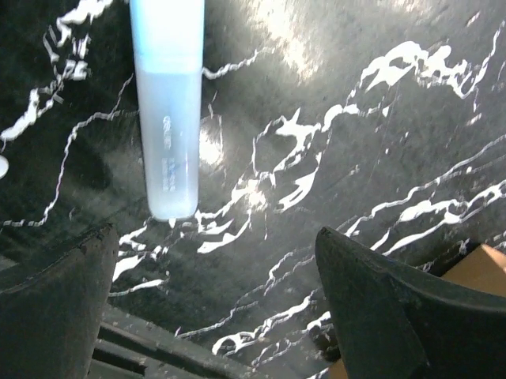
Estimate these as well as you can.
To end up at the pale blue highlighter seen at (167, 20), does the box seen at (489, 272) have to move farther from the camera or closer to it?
closer
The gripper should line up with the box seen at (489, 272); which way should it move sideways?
right
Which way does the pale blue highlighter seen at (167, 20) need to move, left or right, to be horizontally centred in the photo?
right
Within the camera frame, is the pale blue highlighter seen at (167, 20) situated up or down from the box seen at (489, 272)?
up
